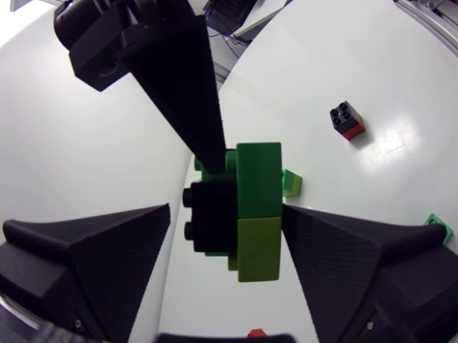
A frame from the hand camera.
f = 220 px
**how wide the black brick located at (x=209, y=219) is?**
Around 1.9 cm across.

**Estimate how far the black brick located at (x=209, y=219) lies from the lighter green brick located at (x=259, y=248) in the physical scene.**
Best guess: 2.5 cm.

